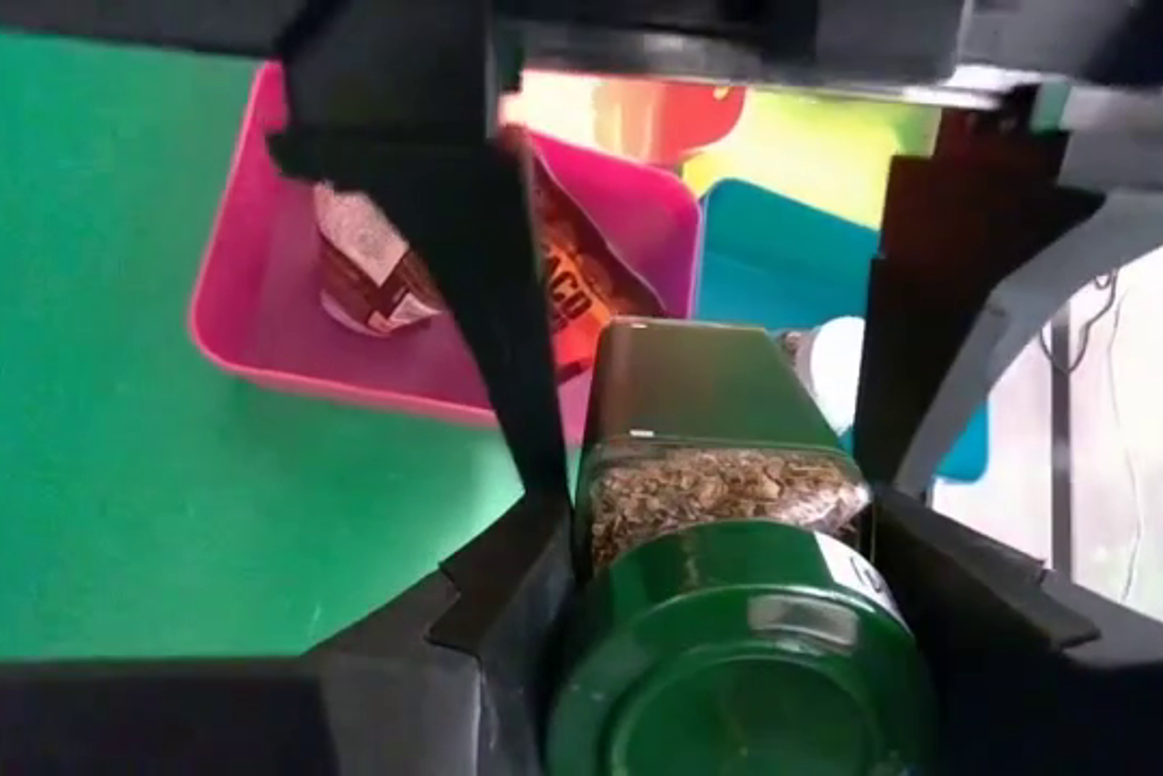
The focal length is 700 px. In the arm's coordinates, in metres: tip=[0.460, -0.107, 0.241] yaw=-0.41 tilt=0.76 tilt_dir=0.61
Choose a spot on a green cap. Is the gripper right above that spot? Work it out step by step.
Green cap: at (731, 669)
Where the gripper would land: (723, 511)
Error right in the picture ≈ -0.018 m
Error up in the picture ≈ -0.020 m
Picture right, in the arm's axes = (cos(yaw), sin(yaw)) = (cos(-0.41), sin(-0.41)) = (0.917, -0.399)
Picture up, in the arm's axes = (-sin(yaw), cos(yaw)) = (0.399, 0.917)
Move = error right · picture right + error up · picture up = -0.018 · (0.917, -0.399) + (-0.020) · (0.399, 0.917) = (-0.024, -0.011) m
New position = tip + move = (0.460, -0.107) + (-0.024, -0.011) = (0.436, -0.118) m
Length of the move = √((-0.024)² + (-0.011)²) = 0.026 m
Lined up (within 0.02 m)? 0.026 ≥ 0.02, so no
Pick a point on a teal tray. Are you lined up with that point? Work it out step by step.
Teal tray: at (774, 240)
Where the gripper would land: (723, 511)
Error right in the picture ≈ 0.152 m
Error up in the picture ≈ 0.170 m
Picture right, in the arm's axes = (cos(yaw), sin(yaw)) = (cos(-0.41), sin(-0.41)) = (0.917, -0.399)
Picture up, in the arm's axes = (-sin(yaw), cos(yaw)) = (0.399, 0.917)
Move = error right · picture right + error up · picture up = 0.152 · (0.917, -0.399) + 0.170 · (0.399, 0.917) = (0.207, 0.095) m
New position = tip + move = (0.460, -0.107) + (0.207, 0.095) = (0.667, -0.012) m
Length of the move = √(0.207² + 0.095²) = 0.228 m
Lined up (within 0.02 m)? 0.228 ≥ 0.02, so no
